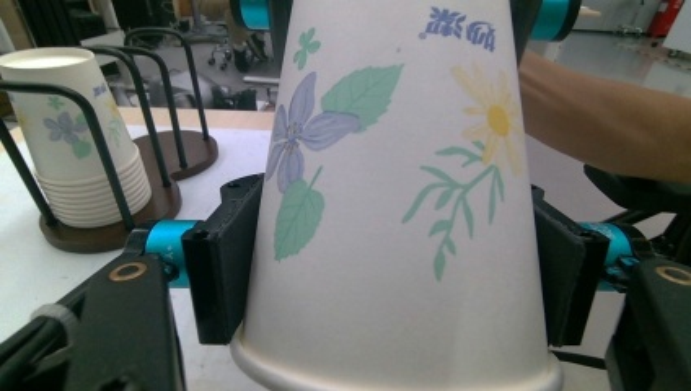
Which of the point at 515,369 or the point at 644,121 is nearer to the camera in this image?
the point at 515,369

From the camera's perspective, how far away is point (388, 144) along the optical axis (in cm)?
6.5

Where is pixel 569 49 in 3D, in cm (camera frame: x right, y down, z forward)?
(215.8, -140.9, 338.2)

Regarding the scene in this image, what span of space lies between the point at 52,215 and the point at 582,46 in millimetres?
4467

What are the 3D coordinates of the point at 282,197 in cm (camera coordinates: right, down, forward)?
(-1.3, 0.0, 7.2)

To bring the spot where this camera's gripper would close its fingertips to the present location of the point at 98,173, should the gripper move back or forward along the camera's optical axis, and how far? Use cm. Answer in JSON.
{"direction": "forward", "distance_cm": 14.7}

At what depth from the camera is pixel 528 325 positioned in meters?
0.067

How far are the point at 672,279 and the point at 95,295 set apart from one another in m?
0.102

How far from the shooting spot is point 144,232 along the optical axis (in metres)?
0.083

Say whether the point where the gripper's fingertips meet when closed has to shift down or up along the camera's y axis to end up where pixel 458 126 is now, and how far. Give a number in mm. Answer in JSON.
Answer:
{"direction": "up", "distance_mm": 20}

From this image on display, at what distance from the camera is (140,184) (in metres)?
0.297

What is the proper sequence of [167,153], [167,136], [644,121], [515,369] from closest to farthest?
[515,369], [644,121], [167,153], [167,136]

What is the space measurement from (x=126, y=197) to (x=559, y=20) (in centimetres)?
30.3

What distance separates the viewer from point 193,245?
7.2 centimetres

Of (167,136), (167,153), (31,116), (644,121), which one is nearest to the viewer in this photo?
(31,116)

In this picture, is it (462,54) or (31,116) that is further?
(31,116)

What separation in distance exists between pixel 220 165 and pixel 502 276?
0.380m

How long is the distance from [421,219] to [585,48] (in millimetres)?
4451

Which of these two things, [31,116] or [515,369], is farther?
[31,116]

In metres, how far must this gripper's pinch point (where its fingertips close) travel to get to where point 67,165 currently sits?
0.251

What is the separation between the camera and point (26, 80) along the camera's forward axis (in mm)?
220

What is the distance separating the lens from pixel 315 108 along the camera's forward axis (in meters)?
0.070

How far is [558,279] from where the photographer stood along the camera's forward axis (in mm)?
77

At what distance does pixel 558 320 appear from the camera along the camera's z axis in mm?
76

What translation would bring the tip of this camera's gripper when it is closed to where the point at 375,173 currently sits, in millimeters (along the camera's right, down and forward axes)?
(-4, -11, -49)

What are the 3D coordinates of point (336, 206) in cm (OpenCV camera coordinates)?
(-0.2, 0.2, 6.5)

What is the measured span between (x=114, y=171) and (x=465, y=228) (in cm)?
26.9
